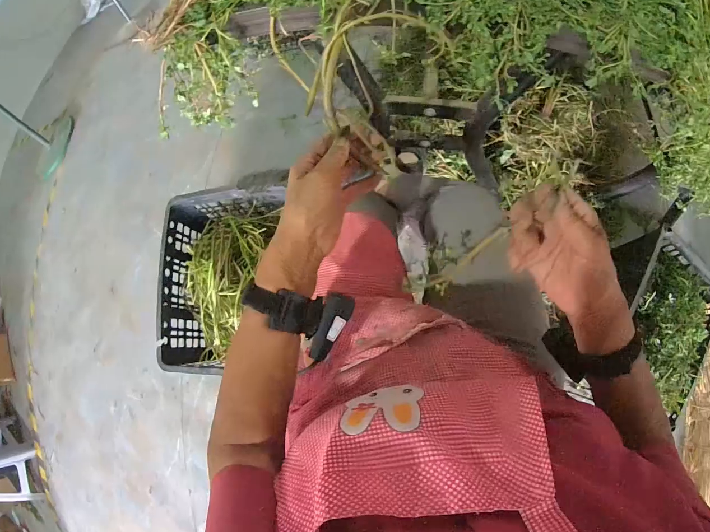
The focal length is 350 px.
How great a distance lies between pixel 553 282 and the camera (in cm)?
26.8

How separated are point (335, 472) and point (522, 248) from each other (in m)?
0.211

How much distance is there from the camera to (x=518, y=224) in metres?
0.249

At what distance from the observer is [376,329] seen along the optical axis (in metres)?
0.386

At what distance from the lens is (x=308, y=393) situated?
36.9 cm

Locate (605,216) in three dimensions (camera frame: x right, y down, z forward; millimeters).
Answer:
(853, -180, 950)

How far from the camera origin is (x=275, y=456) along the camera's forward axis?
266mm

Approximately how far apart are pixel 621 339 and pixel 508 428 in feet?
0.476

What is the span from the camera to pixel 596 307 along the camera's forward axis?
238 millimetres

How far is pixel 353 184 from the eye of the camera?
0.366 metres

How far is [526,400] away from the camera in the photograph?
21.7 centimetres

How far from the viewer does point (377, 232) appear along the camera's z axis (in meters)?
0.516

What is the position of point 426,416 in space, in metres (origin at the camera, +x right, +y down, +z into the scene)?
(0.047, 0.104, 0.219)

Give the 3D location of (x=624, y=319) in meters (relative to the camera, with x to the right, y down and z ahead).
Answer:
(0.235, 0.047, 0.233)

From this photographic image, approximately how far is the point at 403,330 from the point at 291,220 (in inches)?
6.51
